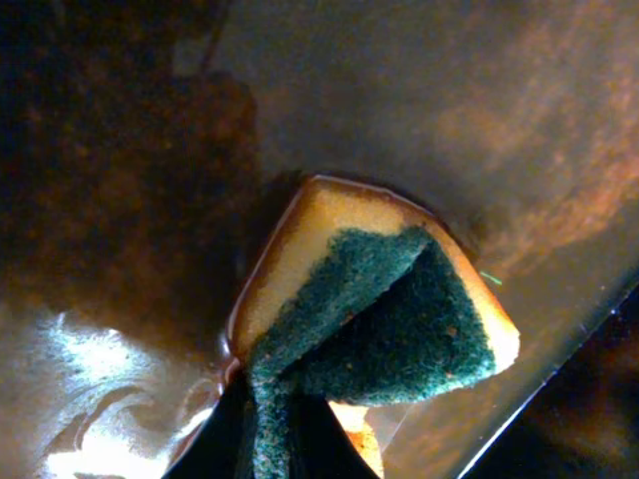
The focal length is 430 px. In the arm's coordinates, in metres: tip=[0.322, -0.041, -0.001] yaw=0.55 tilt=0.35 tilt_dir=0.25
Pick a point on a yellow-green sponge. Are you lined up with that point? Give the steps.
Yellow-green sponge: pixel (374, 312)
Where the gripper would land: (255, 364)
Error right in the picture: about 0.023 m
Error up in the picture: about 0.019 m
Picture right, in the arm's axes = (cos(yaw), sin(yaw)) = (cos(0.55), sin(0.55)) = (0.853, 0.523)
Picture up, in the arm's axes = (-sin(yaw), cos(yaw)) = (-0.523, 0.853)
Move = error right * picture right + error up * picture up = 0.023 * (0.853, 0.523) + 0.019 * (-0.523, 0.853) = (0.010, 0.028) m
Goal = tip + move = (0.322, -0.041) + (0.010, 0.028) = (0.332, -0.013) m
Distance to move = sqrt(0.010^2 + 0.028^2) = 0.030 m
Lined up (within 0.02 m)? 0.030 >= 0.02, so no
